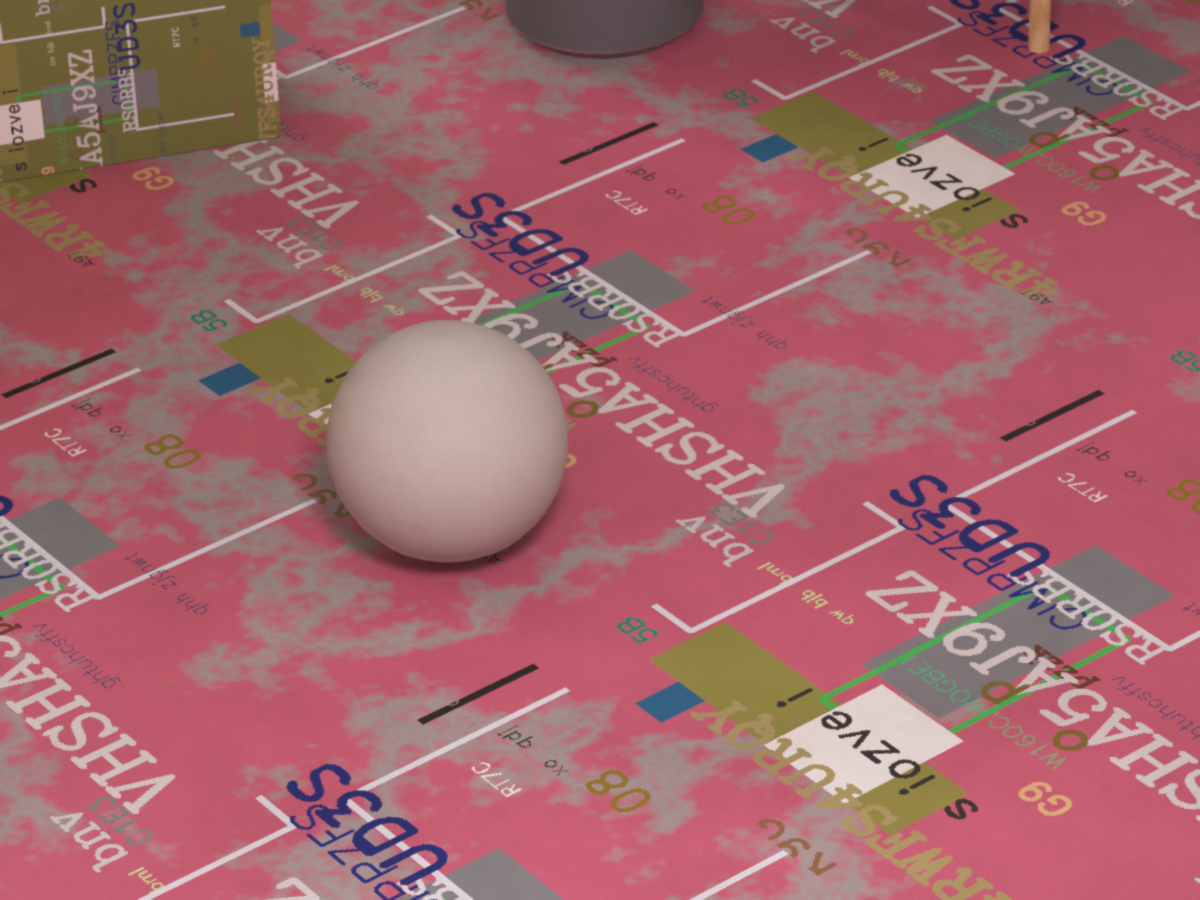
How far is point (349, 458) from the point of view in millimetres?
1253

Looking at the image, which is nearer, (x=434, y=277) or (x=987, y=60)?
(x=434, y=277)

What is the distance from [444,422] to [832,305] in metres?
0.189

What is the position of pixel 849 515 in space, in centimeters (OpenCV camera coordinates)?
(7.0, 1.8, 129.7)

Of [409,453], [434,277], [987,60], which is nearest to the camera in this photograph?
[409,453]

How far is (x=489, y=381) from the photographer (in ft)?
4.091

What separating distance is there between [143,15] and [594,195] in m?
0.152

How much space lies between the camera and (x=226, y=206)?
1448 mm

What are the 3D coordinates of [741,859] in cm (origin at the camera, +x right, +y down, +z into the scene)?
(3.6, 10.4, 117.1)

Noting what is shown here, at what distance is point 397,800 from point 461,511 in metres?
0.091

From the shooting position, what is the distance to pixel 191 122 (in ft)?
4.823

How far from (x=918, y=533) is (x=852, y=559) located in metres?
0.022

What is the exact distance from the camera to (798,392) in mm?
1350

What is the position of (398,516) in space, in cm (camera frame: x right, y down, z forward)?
(-5.4, 1.8, 125.0)

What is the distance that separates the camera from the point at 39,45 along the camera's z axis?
144.1 centimetres

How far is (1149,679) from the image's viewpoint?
1229mm

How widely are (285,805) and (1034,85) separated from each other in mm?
430

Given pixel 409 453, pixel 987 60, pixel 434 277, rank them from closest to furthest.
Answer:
pixel 409 453 → pixel 434 277 → pixel 987 60

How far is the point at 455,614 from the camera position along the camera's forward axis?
4.143ft

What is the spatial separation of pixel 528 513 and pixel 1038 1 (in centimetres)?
33.7

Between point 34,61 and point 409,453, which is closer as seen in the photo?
point 409,453

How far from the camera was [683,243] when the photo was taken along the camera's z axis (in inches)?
55.96

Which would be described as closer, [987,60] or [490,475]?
[490,475]
